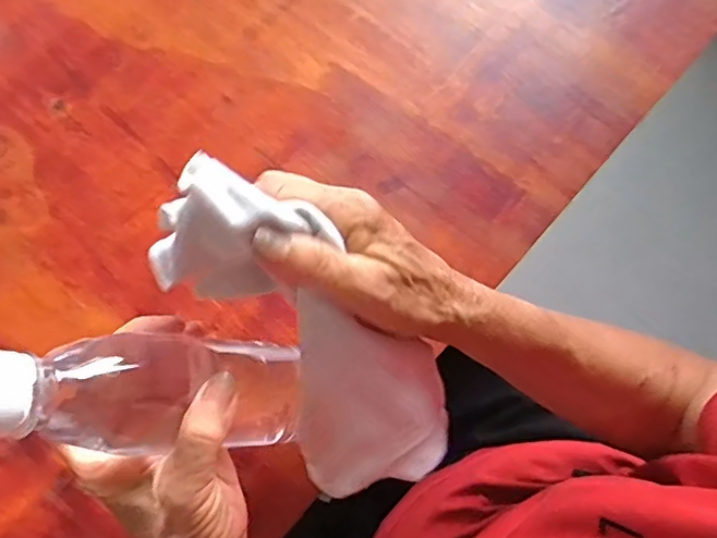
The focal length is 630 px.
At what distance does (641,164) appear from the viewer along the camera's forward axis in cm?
77.1

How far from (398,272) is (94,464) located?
16.2 cm

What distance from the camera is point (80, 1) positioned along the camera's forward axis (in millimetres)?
497

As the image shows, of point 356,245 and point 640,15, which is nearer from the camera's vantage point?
point 356,245

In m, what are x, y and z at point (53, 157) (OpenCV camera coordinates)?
(-0.226, -0.083, 0.465)

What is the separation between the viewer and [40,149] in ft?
1.53

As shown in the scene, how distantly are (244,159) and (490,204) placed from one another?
0.18 m

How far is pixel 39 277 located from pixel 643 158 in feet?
2.19

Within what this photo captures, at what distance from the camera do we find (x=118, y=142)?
46.5 cm

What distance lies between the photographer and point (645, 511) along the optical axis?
11.41 inches

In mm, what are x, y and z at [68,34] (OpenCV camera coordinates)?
(-227, -184, 490)

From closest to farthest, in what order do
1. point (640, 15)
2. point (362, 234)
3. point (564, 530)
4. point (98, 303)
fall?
point (362, 234) → point (564, 530) → point (98, 303) → point (640, 15)

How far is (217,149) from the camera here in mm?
471

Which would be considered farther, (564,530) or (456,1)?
(456,1)

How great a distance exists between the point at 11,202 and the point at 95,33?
0.15 m

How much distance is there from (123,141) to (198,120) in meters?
0.06

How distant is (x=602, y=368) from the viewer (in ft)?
1.14

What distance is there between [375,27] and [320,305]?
0.29 metres

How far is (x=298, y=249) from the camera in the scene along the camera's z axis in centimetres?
26.5

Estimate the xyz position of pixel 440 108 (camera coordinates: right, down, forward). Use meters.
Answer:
(0.062, -0.121, 0.472)

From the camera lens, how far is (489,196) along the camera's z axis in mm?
458

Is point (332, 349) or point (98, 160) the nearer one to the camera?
point (332, 349)

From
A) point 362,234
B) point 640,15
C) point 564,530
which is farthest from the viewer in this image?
point 640,15
